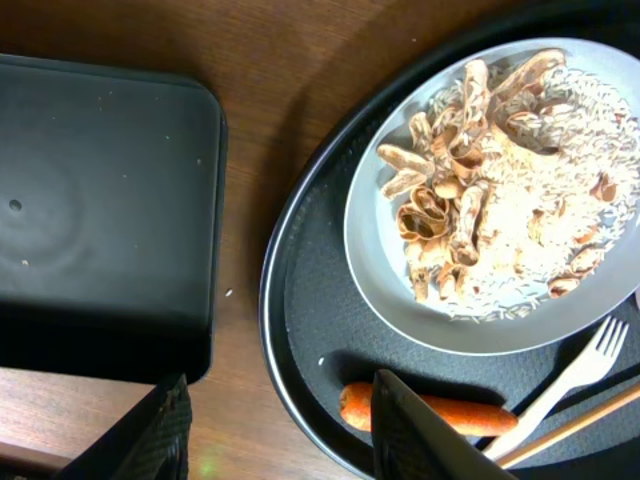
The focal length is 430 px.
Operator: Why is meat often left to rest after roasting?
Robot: Resting lets the juices settle so that fewer run out when the meat is cut.
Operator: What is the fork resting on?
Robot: the round tray
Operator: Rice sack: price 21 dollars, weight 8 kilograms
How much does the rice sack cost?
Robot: The rice sack costs 21 dollars.
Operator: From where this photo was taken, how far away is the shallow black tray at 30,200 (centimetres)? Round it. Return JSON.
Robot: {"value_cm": 25}
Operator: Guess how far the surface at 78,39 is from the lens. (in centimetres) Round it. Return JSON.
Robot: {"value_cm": 22}
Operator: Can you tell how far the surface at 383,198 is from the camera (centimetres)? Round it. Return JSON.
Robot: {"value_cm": 26}
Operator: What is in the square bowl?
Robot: The bowl is round, not square, and it holds white grains and curled brown pieces.
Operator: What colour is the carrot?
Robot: orange
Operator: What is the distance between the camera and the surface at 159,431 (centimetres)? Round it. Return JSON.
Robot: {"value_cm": 7}
